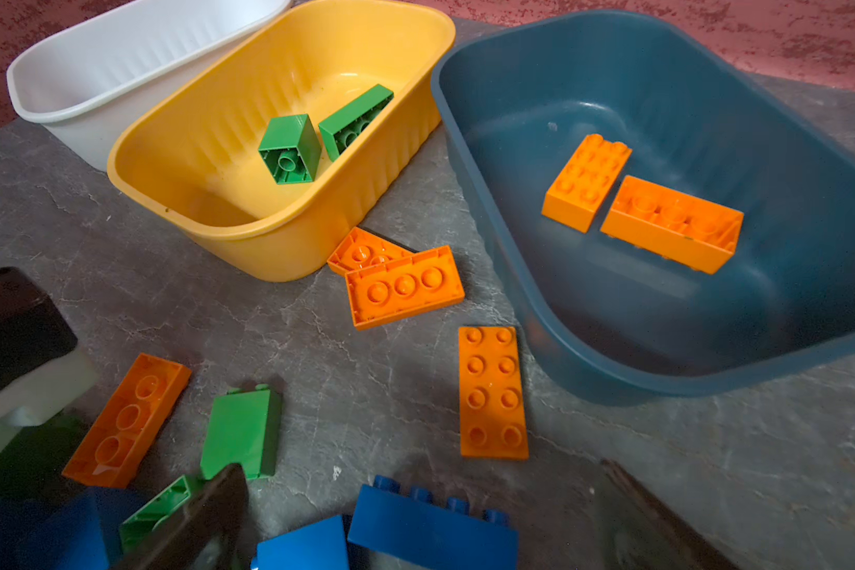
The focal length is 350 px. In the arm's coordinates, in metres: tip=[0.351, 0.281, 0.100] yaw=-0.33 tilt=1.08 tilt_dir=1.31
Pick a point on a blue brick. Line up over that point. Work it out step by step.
Blue brick: pixel (434, 539)
Where the gripper would land: (427, 505)
Gap right in the image: about 0.003 m
Gap up in the image: about -0.011 m
Image right, in the arm's axes = (cos(yaw), sin(yaw)) = (cos(-0.33), sin(-0.33)) = (0.946, -0.324)
Image up, in the arm's axes = (-sin(yaw), cos(yaw)) = (0.324, 0.946)
Move = gap right * image right + gap up * image up = 0.003 * (0.946, -0.324) + (-0.011) * (0.324, 0.946) = (-0.001, -0.011) m
Target = tip + move = (0.351, 0.281) + (-0.001, -0.011) = (0.350, 0.270) m
Length of the move = sqrt((-0.001)^2 + (-0.011)^2) = 0.011 m
Lined up before moving (within 0.02 m)? 0.011 < 0.02, so yes
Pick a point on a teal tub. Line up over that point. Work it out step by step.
Teal tub: pixel (623, 316)
Where the gripper would land: (427, 505)
Gap right in the image: about 0.112 m
Gap up in the image: about 0.086 m
Image right, in the arm's axes = (cos(yaw), sin(yaw)) = (cos(-0.33), sin(-0.33)) = (0.946, -0.324)
Image up, in the arm's axes = (-sin(yaw), cos(yaw)) = (0.324, 0.946)
Move = gap right * image right + gap up * image up = 0.112 * (0.946, -0.324) + 0.086 * (0.324, 0.946) = (0.134, 0.045) m
Target = tip + move = (0.351, 0.281) + (0.134, 0.045) = (0.485, 0.326) m
Length of the move = sqrt(0.134^2 + 0.045^2) = 0.141 m
Lined up before moving (within 0.02 m)? 0.141 >= 0.02, so no
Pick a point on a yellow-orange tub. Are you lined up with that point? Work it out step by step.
Yellow-orange tub: pixel (178, 160)
Where the gripper would land: (427, 505)
Gap right in the image: about -0.183 m
Gap up in the image: about 0.217 m
Image right, in the arm's axes = (cos(yaw), sin(yaw)) = (cos(-0.33), sin(-0.33)) = (0.946, -0.324)
Image up, in the arm's axes = (-sin(yaw), cos(yaw)) = (0.324, 0.946)
Move = gap right * image right + gap up * image up = -0.183 * (0.946, -0.324) + 0.217 * (0.324, 0.946) = (-0.103, 0.265) m
Target = tip + move = (0.351, 0.281) + (-0.103, 0.265) = (0.248, 0.546) m
Length of the move = sqrt((-0.103)^2 + 0.265^2) = 0.284 m
Lined up (within 0.02 m)? 0.284 >= 0.02, so no
